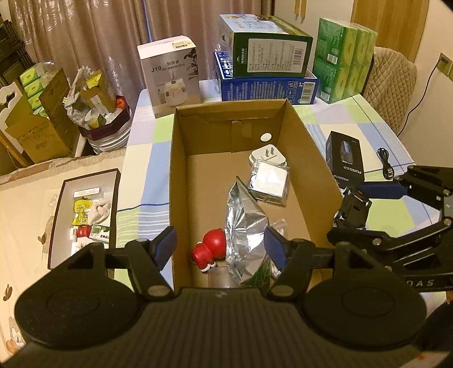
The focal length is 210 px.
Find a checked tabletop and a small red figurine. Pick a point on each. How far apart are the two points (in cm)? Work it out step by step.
Checked tabletop: at (356, 119), depth ~ 53.7 cm
Small red figurine: at (209, 249), depth ~ 29.4 cm
Offset across the image ~ 52.2 cm
Depth offset = 53.7 - 29.4 = 24.3 cm
Straight-line distance = sqrt(offset across the image**2 + depth offset**2) = sqrt(52.2**2 + 24.3**2) = 57.6 cm
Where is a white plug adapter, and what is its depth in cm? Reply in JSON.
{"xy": [267, 154], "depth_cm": 40.6}
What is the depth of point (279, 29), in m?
0.418
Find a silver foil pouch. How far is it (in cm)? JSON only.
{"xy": [244, 226], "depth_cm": 28.8}
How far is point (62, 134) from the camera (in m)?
0.813
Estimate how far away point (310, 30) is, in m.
0.761
